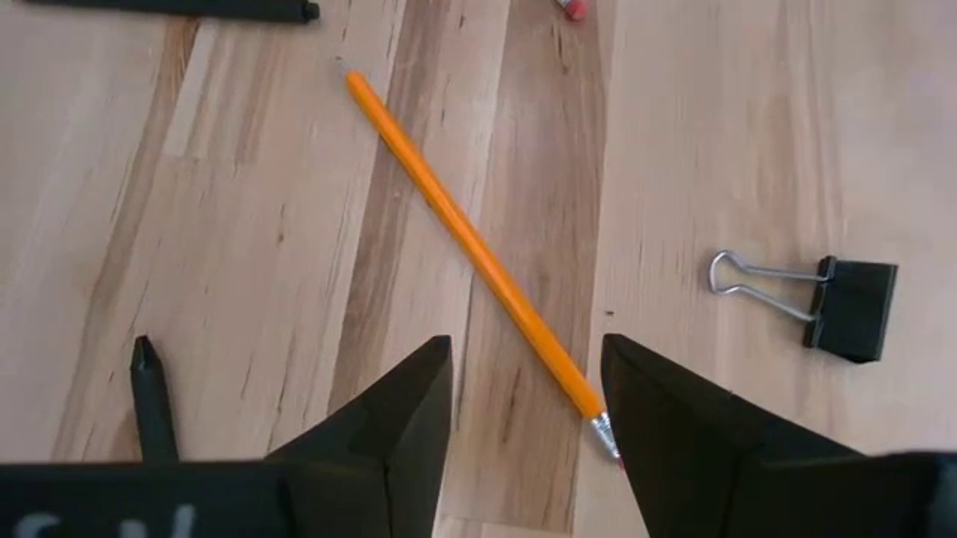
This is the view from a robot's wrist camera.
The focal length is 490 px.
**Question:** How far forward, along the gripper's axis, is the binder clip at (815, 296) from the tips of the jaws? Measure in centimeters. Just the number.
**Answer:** 5.6

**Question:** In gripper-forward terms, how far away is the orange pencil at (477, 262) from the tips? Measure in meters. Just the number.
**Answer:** 0.067

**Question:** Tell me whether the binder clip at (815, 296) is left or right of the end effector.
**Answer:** right

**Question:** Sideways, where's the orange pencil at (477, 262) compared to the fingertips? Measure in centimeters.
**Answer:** 1.4 to the left

